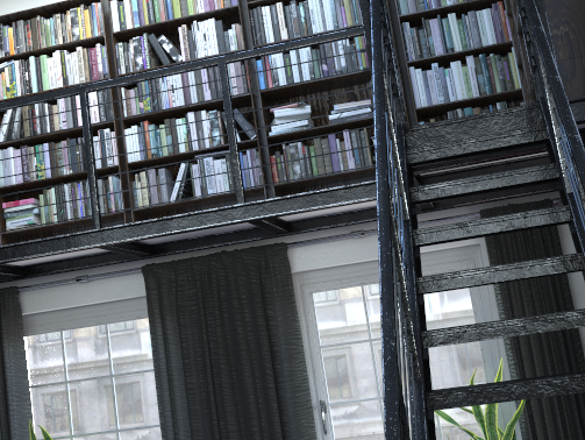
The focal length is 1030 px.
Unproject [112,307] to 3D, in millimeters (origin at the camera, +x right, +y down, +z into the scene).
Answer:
(-1175, 570, 6714)

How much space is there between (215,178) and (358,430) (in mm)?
1732

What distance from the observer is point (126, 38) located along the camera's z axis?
6602mm

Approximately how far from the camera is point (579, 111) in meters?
4.07

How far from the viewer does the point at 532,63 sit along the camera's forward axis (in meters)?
4.11

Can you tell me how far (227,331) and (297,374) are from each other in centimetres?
50

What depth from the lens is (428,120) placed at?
20.6ft

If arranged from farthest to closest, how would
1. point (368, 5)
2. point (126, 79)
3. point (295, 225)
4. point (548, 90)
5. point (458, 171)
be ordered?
point (295, 225) → point (126, 79) → point (458, 171) → point (368, 5) → point (548, 90)

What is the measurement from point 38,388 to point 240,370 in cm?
147

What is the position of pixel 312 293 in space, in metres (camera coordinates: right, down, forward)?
(0.12, 0.45, 6.45)

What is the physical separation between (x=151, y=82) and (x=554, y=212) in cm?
345

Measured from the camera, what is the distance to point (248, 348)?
626 centimetres

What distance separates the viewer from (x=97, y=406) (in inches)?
263

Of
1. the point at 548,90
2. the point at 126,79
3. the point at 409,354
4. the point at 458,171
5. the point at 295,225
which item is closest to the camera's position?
the point at 409,354

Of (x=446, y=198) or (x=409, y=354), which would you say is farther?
(x=446, y=198)

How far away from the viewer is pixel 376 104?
11.3ft

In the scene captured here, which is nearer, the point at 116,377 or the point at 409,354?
the point at 409,354

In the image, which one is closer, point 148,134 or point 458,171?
point 458,171

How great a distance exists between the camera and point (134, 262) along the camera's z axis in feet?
21.6

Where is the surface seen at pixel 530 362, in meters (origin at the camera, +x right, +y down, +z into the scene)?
(1.33, 0.79, 5.94)

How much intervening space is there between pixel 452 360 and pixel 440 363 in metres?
0.08

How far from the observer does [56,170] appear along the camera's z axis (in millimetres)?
6477

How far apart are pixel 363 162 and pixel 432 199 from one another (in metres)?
2.14
